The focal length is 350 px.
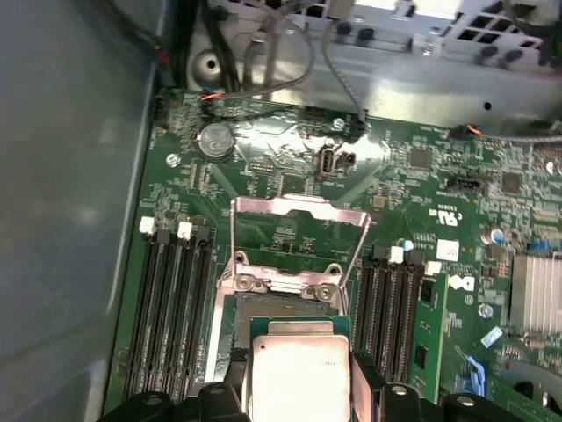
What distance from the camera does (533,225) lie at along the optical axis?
210 mm

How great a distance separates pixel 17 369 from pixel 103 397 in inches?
3.40

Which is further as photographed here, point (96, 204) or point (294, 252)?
point (294, 252)

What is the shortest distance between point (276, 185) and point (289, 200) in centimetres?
6.1

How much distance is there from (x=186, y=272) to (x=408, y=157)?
0.148 m

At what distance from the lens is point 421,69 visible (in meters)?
0.230

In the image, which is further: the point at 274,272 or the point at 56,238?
the point at 274,272

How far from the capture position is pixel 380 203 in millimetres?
206

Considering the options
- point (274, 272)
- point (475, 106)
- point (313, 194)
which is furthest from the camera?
point (475, 106)

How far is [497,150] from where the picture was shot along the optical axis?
8.37 inches

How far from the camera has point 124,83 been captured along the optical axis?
171mm

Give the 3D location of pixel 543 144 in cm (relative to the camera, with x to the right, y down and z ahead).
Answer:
(16.4, -4.4, 21.4)

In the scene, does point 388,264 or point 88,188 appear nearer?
point 88,188

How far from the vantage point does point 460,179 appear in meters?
0.200

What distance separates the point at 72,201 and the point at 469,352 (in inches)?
8.75

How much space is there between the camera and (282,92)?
224 mm

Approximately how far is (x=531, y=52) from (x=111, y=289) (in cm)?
29.9

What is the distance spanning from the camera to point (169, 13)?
0.216m

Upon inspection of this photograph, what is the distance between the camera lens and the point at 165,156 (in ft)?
0.671

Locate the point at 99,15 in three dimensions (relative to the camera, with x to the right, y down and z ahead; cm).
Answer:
(-7.4, -8.1, 14.0)

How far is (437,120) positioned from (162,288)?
7.94 inches

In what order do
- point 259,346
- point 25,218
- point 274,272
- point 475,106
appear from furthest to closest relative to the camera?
point 475,106, point 274,272, point 259,346, point 25,218

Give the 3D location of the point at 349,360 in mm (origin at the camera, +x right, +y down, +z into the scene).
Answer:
(28, 60, 142)
